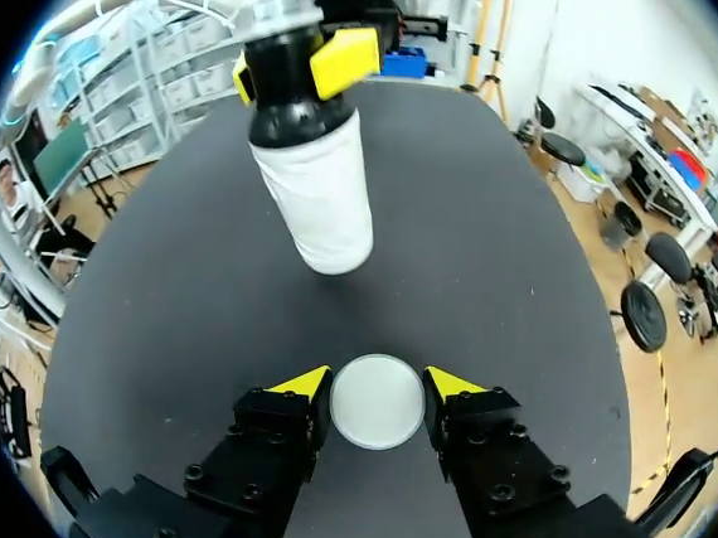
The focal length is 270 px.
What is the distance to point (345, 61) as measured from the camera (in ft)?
0.309

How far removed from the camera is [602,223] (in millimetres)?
1336

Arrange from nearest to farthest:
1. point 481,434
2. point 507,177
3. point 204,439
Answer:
point 481,434 → point 204,439 → point 507,177

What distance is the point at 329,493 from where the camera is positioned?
0.119m

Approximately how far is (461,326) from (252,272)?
179 millimetres

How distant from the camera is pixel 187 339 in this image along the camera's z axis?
18.5 centimetres

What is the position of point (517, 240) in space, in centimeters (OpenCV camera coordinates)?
(15.7, -3.0, 23.0)

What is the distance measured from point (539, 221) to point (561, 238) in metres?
0.032

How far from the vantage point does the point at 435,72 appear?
4.550 ft

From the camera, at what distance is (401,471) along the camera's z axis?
0.413 feet

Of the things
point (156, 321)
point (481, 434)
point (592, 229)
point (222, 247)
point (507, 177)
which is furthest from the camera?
point (592, 229)

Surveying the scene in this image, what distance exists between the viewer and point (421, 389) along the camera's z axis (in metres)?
0.091

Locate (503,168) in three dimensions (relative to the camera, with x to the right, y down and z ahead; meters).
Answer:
(0.195, -0.141, 0.307)

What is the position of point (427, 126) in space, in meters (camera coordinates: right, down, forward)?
(0.108, -0.235, 0.382)

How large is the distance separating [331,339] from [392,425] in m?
0.105

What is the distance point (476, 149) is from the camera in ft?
1.103

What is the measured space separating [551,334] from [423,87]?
62.1cm

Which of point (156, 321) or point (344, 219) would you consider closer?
point (344, 219)

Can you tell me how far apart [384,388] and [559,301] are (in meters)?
0.194

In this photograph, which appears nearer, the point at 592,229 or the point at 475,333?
the point at 475,333

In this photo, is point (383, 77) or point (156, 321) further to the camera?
point (383, 77)

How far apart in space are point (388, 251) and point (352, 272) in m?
0.038

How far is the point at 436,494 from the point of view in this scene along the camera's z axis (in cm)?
11.4
